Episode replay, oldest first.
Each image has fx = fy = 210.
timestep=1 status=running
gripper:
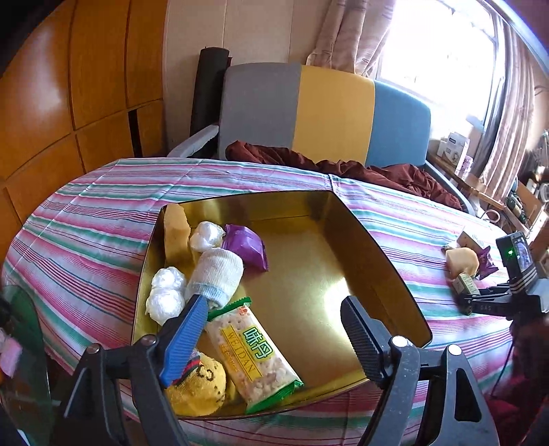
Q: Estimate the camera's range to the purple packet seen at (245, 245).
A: 26.0 cm.
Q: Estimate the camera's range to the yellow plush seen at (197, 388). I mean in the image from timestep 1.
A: 11.7 cm.
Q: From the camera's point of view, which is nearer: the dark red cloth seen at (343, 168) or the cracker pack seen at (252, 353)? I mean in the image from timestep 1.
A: The cracker pack.
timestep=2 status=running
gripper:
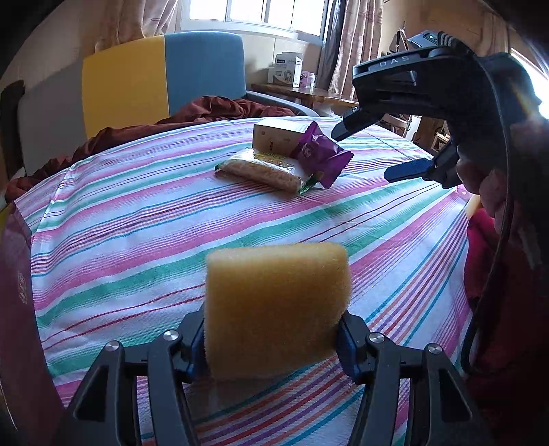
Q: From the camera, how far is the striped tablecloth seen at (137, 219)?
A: 16.2 cm.
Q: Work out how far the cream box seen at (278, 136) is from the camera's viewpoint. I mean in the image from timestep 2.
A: 23.5 cm.
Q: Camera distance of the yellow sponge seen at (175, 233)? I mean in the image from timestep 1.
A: 24.1 cm.
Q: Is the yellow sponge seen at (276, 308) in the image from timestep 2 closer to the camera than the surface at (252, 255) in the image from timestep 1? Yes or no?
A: Yes.
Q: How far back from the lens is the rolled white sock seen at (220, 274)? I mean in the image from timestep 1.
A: 20.7 cm.
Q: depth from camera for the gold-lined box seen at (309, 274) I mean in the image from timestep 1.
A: 27.2 cm.
